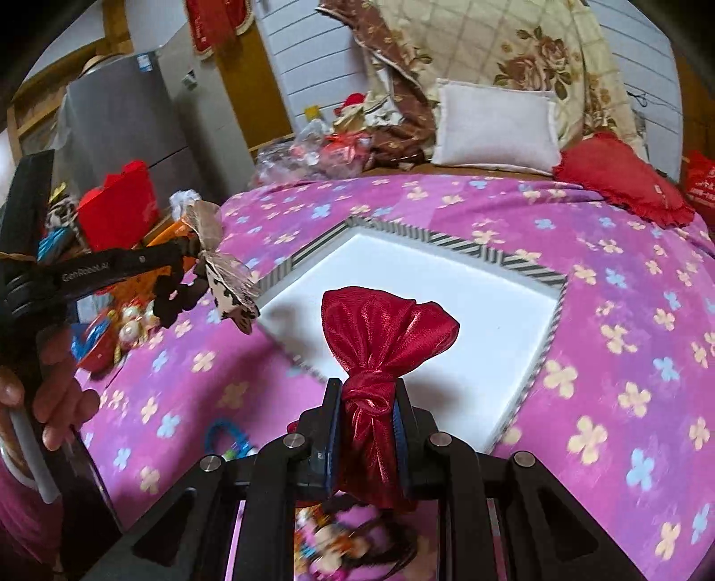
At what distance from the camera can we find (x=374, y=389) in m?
0.105

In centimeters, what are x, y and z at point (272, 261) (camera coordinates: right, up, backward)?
(-15.3, 9.9, -46.0)

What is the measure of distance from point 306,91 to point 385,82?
0.468 meters

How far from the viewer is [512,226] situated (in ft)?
1.209

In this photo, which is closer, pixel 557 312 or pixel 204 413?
pixel 557 312

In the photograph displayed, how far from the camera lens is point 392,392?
10.4cm

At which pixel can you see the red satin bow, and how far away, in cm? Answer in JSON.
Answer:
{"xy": [384, 335], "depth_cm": 11.6}

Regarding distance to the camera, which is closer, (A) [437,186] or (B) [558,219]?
(B) [558,219]

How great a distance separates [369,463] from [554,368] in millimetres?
207

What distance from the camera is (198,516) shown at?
0.045 meters

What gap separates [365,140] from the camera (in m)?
0.806

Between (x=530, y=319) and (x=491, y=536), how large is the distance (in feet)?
0.846

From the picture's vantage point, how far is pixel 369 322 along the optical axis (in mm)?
121

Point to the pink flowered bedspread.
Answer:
(626, 313)

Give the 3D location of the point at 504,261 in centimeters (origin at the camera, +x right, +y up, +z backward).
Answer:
(16.4, 6.4, -27.7)

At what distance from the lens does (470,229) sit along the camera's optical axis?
0.386 meters

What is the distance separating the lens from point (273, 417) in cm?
24.6

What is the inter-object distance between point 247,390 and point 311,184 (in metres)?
0.671
